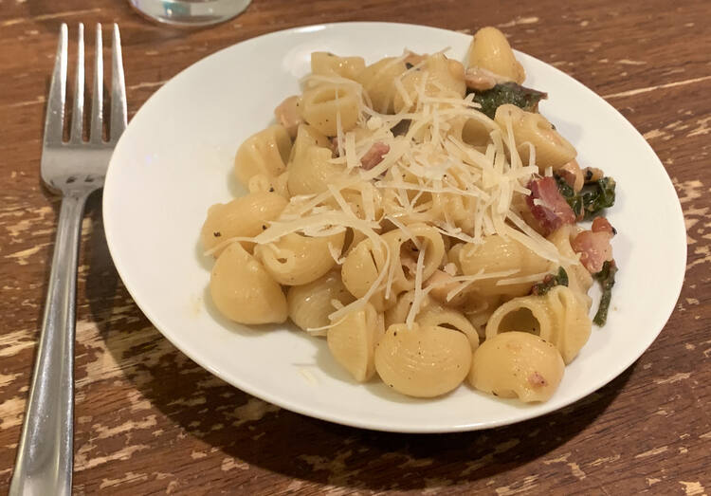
How much deeper does the dark green leafy greens at x=508, y=97 sit in the image than the pasta shell at x=546, y=320? Roughly is fine. Spell it out.
sixty-two millimetres
How far is the crispy bacon bit at x=548, y=205 from me, looking through this camera? Roughly is fine. Spell it out.
three hundred twenty-three millimetres
How far is the crispy bacon bit at x=548, y=205 from the shredded parmesan pile at x=417, y=187? Roughly is fine. Spell it out.
forty-five millimetres
From where this photo was taken, how far away is the shredded parmesan pile? Roughly is fine. Spell it out.
three hundred thirteen millimetres
Looking at this photo, what's the depth of pixel x=391, y=352? Roughly is fine. Spell it out.
two hundred eighty-eight millimetres
Would you say pixel x=349, y=349 lies more than 200 millimetres from where the camera is? Reply YES or NO.
YES
what's the real distance the pasta shell at x=546, y=320 to the dark green leafy greens at x=508, y=97
Roughly is fine. Spell it out.
ninety-nine millimetres
